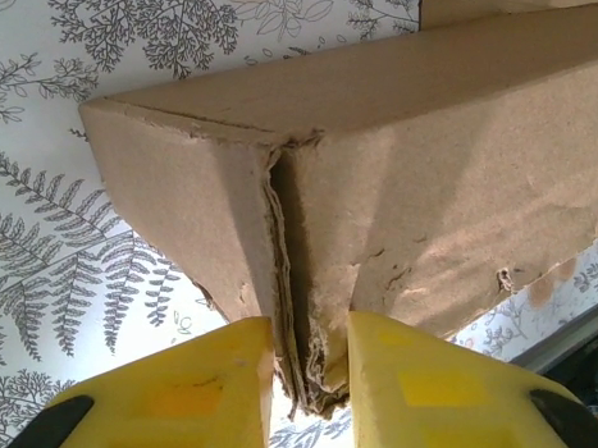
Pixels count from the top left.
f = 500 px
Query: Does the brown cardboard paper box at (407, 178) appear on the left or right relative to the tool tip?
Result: right
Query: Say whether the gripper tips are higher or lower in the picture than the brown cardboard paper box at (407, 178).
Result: lower
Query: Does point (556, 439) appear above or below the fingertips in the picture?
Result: below
